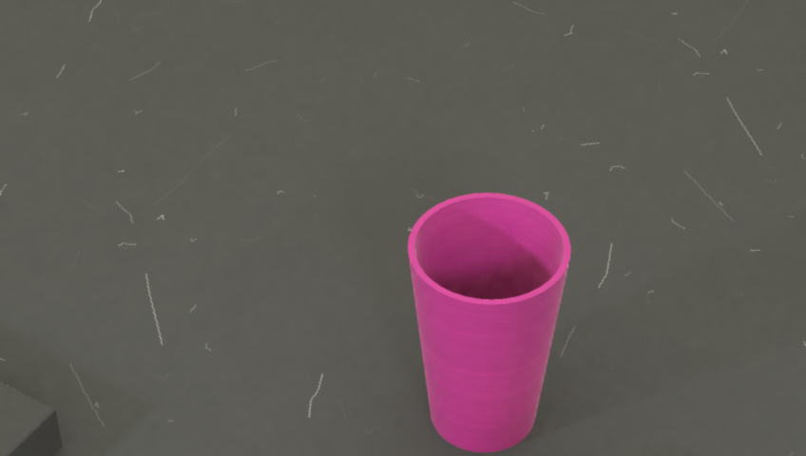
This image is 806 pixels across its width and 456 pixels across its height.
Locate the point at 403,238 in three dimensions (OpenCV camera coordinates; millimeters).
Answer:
(0, 6, 1000)

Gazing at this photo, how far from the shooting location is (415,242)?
33.10 inches

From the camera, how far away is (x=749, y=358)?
935 millimetres

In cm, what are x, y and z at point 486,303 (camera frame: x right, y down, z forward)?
(3.6, 3.2, 81.0)

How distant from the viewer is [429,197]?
3.359ft

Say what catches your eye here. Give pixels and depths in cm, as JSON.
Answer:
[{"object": "cup", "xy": [487, 336], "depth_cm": 82.6}]

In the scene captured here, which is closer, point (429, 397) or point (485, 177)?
point (429, 397)

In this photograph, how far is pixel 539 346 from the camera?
2.777 ft

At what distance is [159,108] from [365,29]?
13.8cm

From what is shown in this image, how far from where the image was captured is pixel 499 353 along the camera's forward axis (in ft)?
2.74

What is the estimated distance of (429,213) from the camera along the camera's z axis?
0.85 meters

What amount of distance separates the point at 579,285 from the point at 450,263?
0.12 metres

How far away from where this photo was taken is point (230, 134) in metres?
1.06

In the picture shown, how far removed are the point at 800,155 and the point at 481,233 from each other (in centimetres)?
25.8

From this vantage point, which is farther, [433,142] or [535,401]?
[433,142]

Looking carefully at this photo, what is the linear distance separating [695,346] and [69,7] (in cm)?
45.0

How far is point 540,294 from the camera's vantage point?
81.5cm
